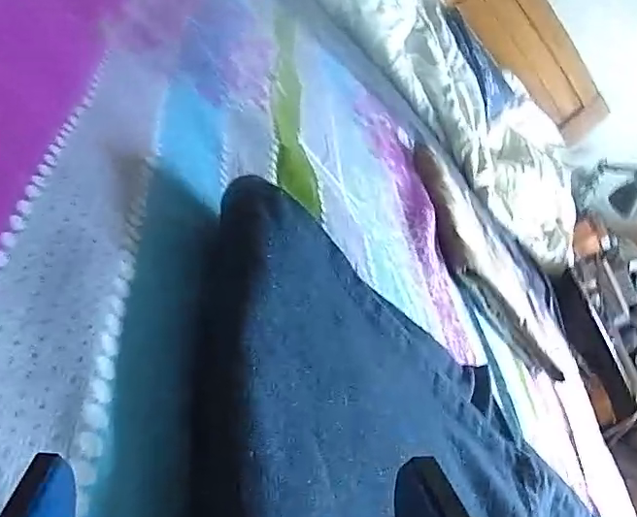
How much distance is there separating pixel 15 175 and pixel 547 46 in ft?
6.549

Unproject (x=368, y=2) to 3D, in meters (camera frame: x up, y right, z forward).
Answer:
(0.532, 0.118, 1.165)

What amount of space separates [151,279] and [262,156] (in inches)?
7.24

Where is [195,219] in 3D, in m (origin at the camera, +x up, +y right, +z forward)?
(0.017, -0.053, 0.256)

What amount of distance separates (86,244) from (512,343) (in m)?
0.613

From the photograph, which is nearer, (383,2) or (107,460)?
(107,460)

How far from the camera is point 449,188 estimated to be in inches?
29.74

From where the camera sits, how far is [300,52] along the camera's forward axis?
67.1 cm

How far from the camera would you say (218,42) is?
446mm

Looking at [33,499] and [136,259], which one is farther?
[136,259]

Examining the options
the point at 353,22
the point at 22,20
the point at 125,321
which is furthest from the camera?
the point at 353,22

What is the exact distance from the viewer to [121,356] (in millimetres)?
170

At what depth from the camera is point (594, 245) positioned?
1.988 metres

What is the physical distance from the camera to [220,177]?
0.304m

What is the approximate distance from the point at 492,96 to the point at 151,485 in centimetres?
145.4

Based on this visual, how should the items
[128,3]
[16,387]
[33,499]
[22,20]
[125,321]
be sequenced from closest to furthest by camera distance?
1. [33,499]
2. [16,387]
3. [125,321]
4. [22,20]
5. [128,3]

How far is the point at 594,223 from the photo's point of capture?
2.041 metres

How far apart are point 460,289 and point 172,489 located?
1.678 ft

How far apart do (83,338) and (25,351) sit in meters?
0.022

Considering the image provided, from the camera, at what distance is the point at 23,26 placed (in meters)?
0.234

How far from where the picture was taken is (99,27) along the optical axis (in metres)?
0.294

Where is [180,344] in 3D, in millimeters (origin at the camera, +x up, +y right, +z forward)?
(-29, -46, 195)

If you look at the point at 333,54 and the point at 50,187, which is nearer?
the point at 50,187
